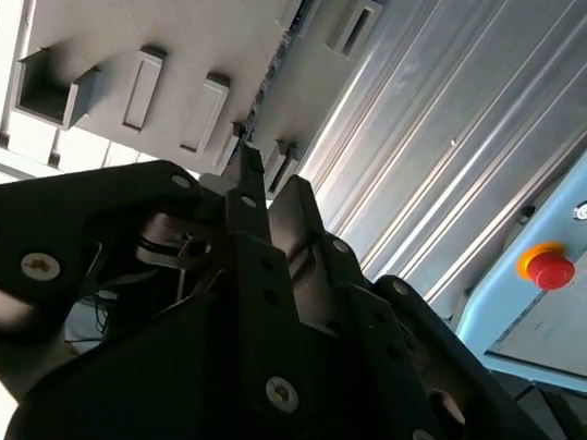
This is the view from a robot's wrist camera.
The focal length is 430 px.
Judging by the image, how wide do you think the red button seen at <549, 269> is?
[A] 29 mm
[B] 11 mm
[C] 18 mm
[A]
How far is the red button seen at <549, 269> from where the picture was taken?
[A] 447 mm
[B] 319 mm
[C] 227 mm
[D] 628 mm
[B]
